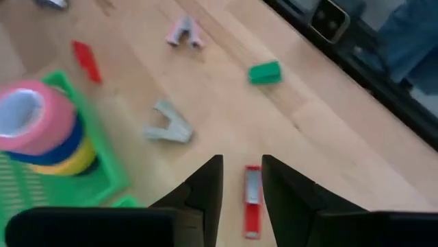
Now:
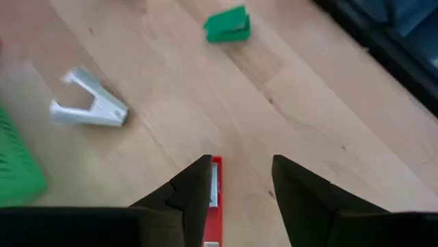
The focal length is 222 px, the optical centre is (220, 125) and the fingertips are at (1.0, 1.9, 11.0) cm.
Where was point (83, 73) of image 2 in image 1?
[166, 103]
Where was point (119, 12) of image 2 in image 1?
[185, 61]
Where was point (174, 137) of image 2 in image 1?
[223, 150]
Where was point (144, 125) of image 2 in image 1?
[202, 141]
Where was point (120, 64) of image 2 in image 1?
[185, 97]
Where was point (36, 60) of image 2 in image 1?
[125, 92]
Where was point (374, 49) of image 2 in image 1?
[374, 91]
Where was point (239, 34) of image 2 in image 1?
[273, 79]
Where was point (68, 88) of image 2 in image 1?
[153, 113]
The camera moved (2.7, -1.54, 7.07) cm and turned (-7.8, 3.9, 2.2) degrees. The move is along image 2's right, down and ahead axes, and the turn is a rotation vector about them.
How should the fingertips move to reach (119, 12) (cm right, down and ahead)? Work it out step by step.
In image 1: (185, 61)
Lens distortion: small
Without the rotation = (185, 61) rotated by (7.8, -3.9, -2.2) degrees = (164, 27)
Shift in x = 164 - 119 = 45 px
Pixels from centre = 164 - 220 = -56 px
Depth = (focal length * move right - pixels from centre * move ahead) / shift = (222 * 2.7 - (-56) * 7.07) / 45 = (599.4 - (-395.92)) / 45 = 995.32 / 45 = 22.1 cm
Right of the camera ~ -10.2 cm
Down from the camera ~ -11.4 cm
Offset = (right, down, depth) - fingertips = (-10.2, -11.4, 22.1) - (1.0, 1.9, 11.0) = (-11.2, -13.3, 11.1) cm
Is that point where the fingertips would close? no
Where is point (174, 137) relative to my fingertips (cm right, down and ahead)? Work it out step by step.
In image 1: (223, 150)
Lens distortion: small
Without the rotation = (223, 150) rotated by (7.8, -3.9, -2.2) degrees = (208, 120)
Shift in x = 208 - 174 = 34 px
Pixels from centre = 208 - 220 = -12 px
Depth = (focal length * move right - pixels from centre * move ahead) / shift = (222 * 2.7 - (-12) * 7.07) / 34 = (599.4 - (-84.84)) / 34 = 684.24 / 34 = 20.1 cm
Right of the camera = (x - centre x) * depth / focal length = (174 - 220) * 20.1 / 222 = -4.2 cm
Down from the camera = (y - centre y) * depth / focal length = (137 - 125) * 20.1 / 222 = 1.1 cm
Offset = (right, down, depth) - fingertips = (-4.2, 1.1, 20.1) - (1.0, 1.9, 11.0) = (-5.2, -0.8, 9.1) cm
Is that point where the fingertips would close? no
